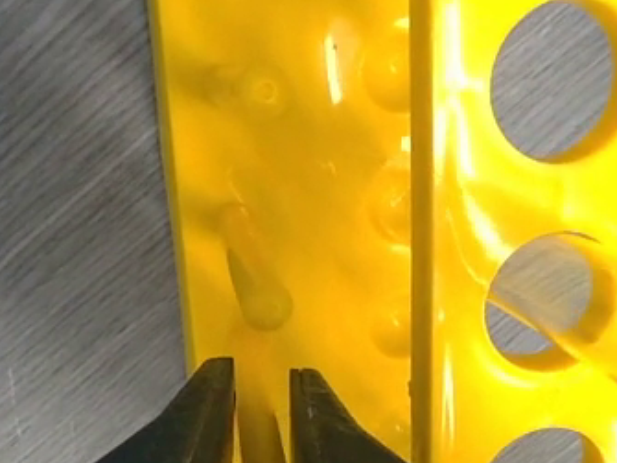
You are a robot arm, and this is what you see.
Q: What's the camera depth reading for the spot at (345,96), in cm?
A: 16.2 cm.
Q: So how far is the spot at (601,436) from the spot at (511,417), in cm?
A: 1.7 cm.
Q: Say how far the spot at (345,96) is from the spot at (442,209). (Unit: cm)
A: 6.2 cm.
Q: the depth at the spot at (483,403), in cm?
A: 11.3 cm.
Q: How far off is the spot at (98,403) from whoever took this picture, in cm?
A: 19.4 cm.
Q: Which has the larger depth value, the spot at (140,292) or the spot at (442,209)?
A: The spot at (140,292).
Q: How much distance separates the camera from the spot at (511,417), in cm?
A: 11.5 cm.
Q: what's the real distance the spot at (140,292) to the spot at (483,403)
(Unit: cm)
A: 10.6 cm.
